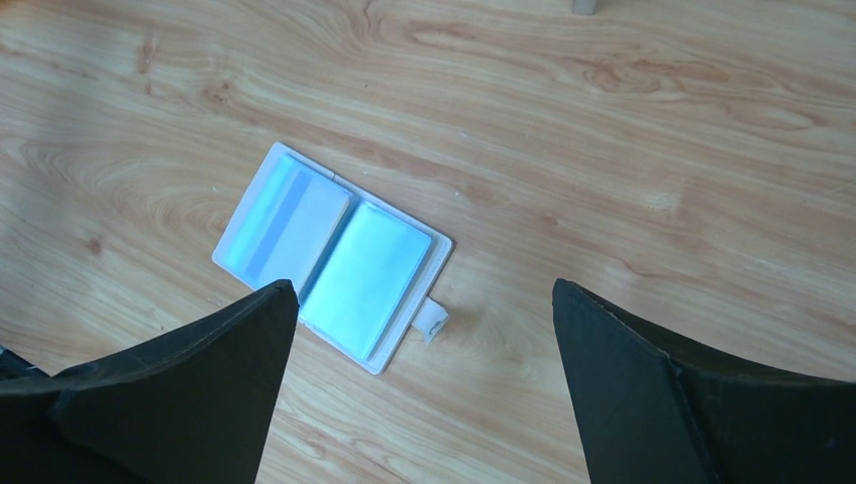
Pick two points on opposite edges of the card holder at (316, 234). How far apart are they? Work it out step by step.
Actual size: about 10.2 cm
Edges: (306, 325), (378, 198)
Size in pixels = sqrt((378 - 306)^2 + (325 - 198)^2) = 146 px
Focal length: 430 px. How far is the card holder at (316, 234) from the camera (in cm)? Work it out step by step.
Depth = focal length * actual size / size in pixels = 430 * 10.2 / 146 = 30.0 cm
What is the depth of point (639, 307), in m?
0.258
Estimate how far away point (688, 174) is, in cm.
25.9
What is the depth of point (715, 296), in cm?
24.9
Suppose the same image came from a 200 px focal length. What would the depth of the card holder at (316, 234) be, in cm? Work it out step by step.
Depth = focal length * actual size / size in pixels = 200 * 10.2 / 146 = 14.0 cm
